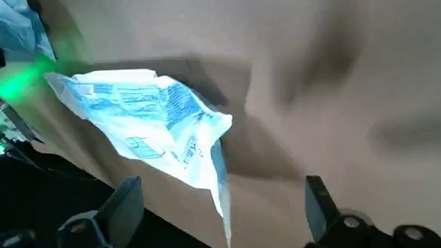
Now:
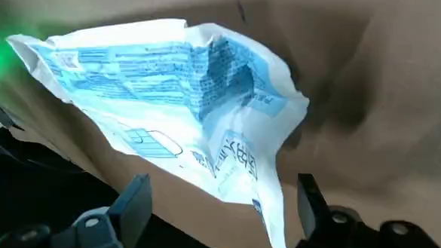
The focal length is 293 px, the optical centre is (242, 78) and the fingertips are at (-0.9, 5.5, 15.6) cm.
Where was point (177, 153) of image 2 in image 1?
[162, 153]
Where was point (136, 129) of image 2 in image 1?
[133, 137]
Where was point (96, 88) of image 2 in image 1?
[105, 109]
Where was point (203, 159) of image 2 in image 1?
[177, 156]
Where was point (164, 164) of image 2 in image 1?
[155, 163]
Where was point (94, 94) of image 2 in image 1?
[104, 113]
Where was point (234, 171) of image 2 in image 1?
[198, 165]
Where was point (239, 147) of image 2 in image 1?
[198, 147]
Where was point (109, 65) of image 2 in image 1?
[113, 94]
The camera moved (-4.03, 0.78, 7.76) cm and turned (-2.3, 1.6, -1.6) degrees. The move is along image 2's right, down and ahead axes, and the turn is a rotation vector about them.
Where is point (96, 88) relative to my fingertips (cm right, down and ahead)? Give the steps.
Same point in image 1: (105, 109)
Lens distortion: small
Without the rotation = (105, 109) rotated by (2.3, -1.6, 1.6) degrees = (95, 94)
Shift in y = 94 − 88 = 6 px, too small to triangulate
Depth by eye ≈ 17.8 cm
Right of the camera = (x − centre x) × depth ÷ focal length = (96 − 242) × 17.8 ÷ 293 = -8.9 cm
Down from the camera = (y − centre y) × depth ÷ focal length = (88 − 78) × 17.8 ÷ 293 = 0.6 cm
From the fingertips = (right, down, depth) − fingertips = (-8.9, 0.6, 17.8) − (-0.9, 5.5, 15.6) = (-8.0, -4.9, 2.2) cm
Between the fingers? no
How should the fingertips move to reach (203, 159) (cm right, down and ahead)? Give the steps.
Same point in image 1: (177, 156)
Lens distortion: small
Without the rotation = (177, 156) rotated by (2.3, -1.6, 1.6) degrees = (167, 142)
Shift in x = 167 − 203 = -36 px
Pixels from centre = 167 − 242 = -75 px
Depth = (focal length × move right − pixels from centre × move ahead) ÷ shift = (293 × (-4.03) − (-75) × 7.76) ÷ (-36) = (-1180.79 − (-582)) ÷ (-36) = -598.79 ÷ (-36) = 16.6 cm
Right of the camera = (x − centre x) × depth ÷ focal length = (203 − 242) × 16.6 ÷ 293 = -2.2 cm
Down from the camera = (y − centre y) × depth ÷ focal length = (159 − 78) × 16.6 ÷ 293 = 4.6 cm
From the fingertips = (right, down, depth) − fingertips = (-2.2, 4.6, 16.6) − (-0.9, 5.5, 15.6) = (-1.3, -0.9, 1.0) cm
Between the fingers? maybe
